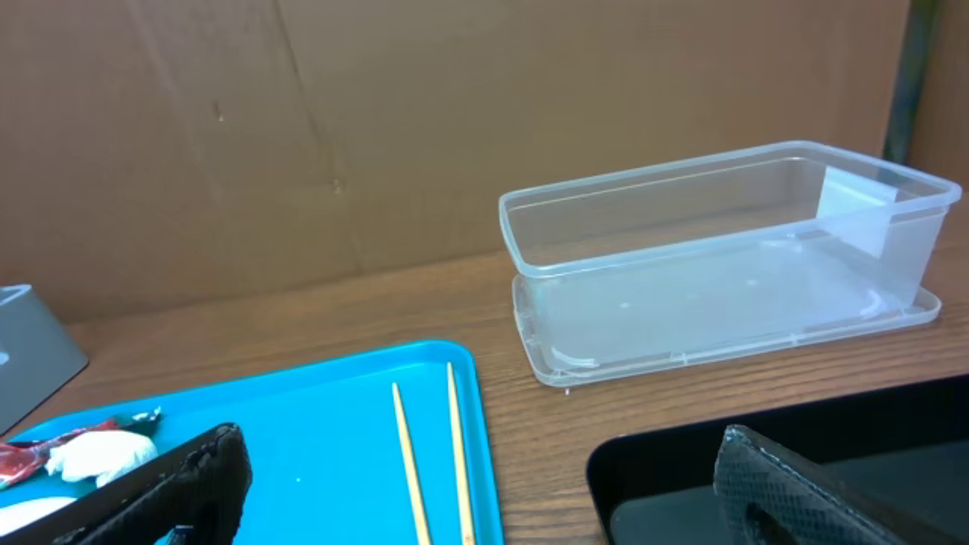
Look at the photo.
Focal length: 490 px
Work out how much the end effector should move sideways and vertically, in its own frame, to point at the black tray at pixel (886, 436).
The alignment correction needed for the black tray at pixel (886, 436) in gripper coordinates is 22.9 cm to the right and 12.9 cm down.
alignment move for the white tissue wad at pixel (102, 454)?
27.3 cm to the left and 19.5 cm down, roughly.
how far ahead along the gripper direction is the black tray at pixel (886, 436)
About 14.1 cm, forward only.
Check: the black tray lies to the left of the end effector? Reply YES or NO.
NO
